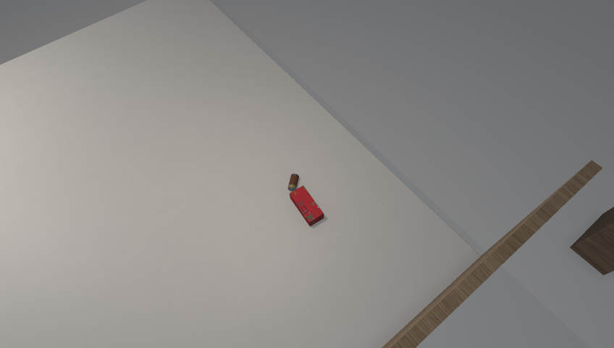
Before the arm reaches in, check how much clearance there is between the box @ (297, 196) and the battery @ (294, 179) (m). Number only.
0.009
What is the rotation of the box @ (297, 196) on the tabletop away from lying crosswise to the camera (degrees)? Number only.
57
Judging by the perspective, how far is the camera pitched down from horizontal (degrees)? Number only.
59
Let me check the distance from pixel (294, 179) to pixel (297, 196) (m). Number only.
0.064
